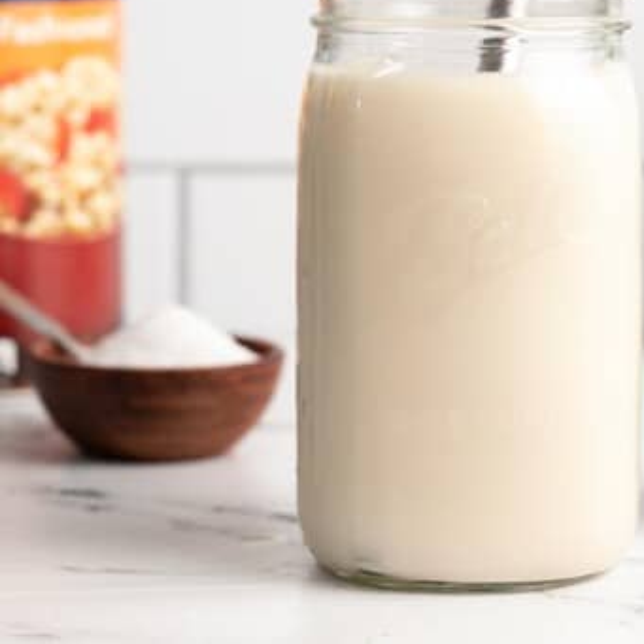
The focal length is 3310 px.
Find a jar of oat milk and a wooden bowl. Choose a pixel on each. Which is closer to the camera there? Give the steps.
Jar of oat milk: pixel (469, 269), depth ≈ 90.6 cm
Wooden bowl: pixel (153, 403), depth ≈ 107.6 cm
Comparison: 90.6 < 107.6
Answer: jar of oat milk
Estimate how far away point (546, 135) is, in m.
0.906
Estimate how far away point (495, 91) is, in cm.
90.2
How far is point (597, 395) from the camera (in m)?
0.924
